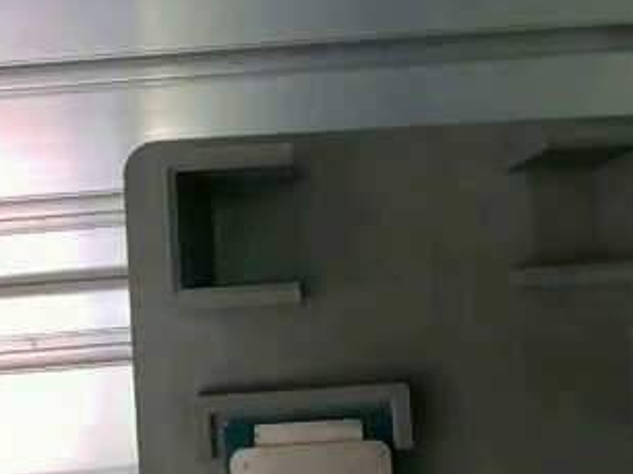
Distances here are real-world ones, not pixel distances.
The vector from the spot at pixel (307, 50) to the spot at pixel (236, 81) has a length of 2.3 cm.
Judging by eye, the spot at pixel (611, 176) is 22.4 cm from the camera.
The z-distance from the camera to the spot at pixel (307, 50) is 24.1 cm.
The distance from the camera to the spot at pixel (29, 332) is 23.6 cm.
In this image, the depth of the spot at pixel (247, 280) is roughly 23.1 cm.
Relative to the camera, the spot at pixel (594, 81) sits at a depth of 24.2 cm.
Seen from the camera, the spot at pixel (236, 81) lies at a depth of 23.9 cm.
